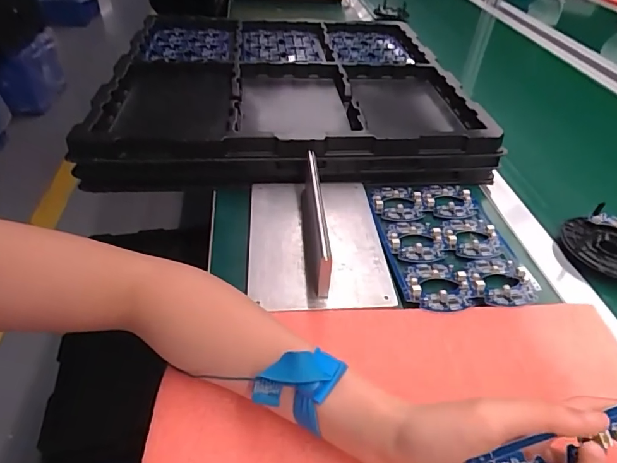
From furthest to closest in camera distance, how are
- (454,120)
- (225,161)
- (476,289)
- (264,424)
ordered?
1. (454,120)
2. (225,161)
3. (476,289)
4. (264,424)

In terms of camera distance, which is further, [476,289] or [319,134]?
[319,134]

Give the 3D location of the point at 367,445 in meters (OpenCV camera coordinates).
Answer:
(0.034, 0.125, 0.247)

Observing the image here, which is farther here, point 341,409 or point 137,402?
point 137,402

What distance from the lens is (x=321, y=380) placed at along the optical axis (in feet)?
0.853

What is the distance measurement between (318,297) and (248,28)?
62.7cm

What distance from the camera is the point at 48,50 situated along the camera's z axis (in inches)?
77.16

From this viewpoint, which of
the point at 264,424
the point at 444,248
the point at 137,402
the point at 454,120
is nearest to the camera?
the point at 264,424

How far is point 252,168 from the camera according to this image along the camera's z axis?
51.6 cm

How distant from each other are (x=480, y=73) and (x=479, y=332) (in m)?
1.185

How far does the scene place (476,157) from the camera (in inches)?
21.31

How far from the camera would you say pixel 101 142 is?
18.87 inches

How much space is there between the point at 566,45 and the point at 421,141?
2.845 feet

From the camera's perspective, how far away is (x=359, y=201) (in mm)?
513

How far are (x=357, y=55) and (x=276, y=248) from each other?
48.2cm

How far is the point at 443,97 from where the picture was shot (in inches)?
25.88

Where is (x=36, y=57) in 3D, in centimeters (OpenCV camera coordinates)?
(-121.7, -78.1, 194.0)

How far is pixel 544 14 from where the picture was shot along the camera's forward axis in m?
1.621

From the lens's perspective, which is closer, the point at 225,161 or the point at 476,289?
the point at 476,289

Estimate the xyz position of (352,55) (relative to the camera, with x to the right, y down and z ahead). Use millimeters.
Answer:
(79, -318, 764)

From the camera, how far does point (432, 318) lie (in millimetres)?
380

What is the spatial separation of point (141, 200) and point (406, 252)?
0.328 meters

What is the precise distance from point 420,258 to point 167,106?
0.422m
